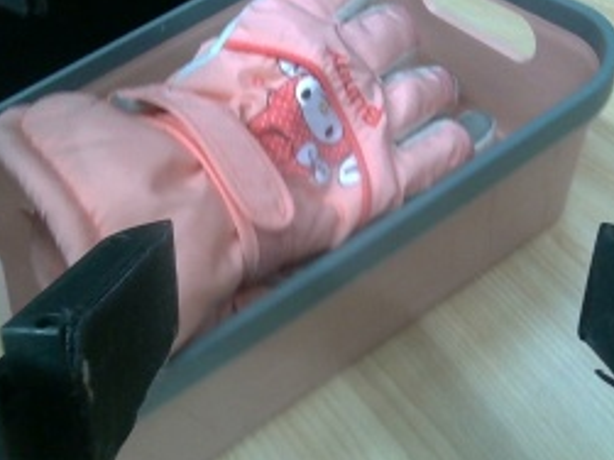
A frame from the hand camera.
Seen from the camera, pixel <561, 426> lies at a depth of 0.198 m.
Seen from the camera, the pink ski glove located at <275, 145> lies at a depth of 0.186 m.
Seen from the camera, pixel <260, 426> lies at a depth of 0.230 m.
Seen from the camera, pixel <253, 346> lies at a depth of 0.164 m.
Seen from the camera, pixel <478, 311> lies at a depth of 0.234 m.
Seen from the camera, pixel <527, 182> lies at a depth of 0.202 m.
